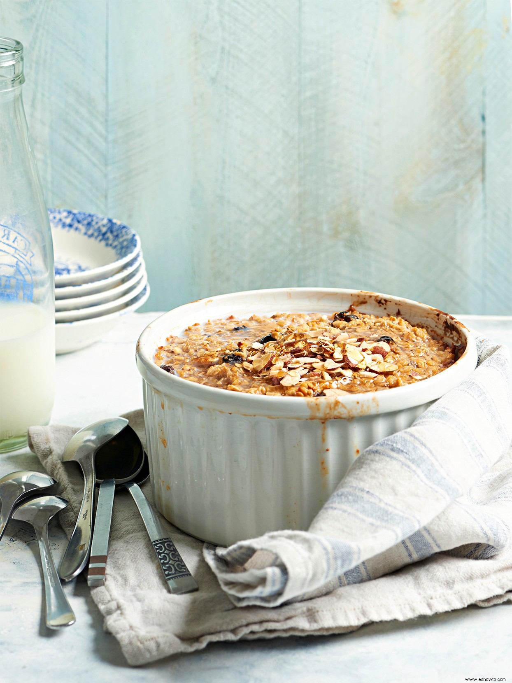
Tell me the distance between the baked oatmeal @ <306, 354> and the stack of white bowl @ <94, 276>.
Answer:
About 0.275 m
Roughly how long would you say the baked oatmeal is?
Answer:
About 0.172 m
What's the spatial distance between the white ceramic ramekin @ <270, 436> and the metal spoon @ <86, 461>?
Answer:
About 0.139 m
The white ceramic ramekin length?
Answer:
About 0.182 m
